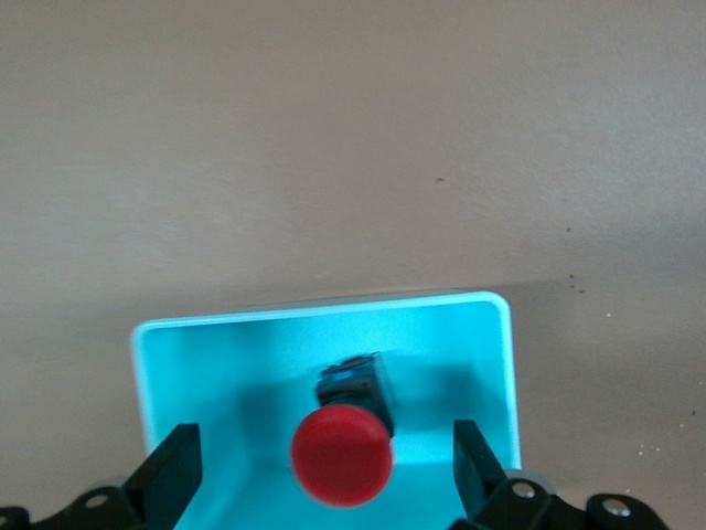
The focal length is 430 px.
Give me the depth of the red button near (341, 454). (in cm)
15.1 cm
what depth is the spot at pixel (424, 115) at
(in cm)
21.4 cm
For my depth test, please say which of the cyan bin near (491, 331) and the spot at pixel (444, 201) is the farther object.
the spot at pixel (444, 201)
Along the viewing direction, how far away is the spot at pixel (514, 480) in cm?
10.9 cm
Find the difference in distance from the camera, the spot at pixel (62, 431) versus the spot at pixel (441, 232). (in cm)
3.3 cm
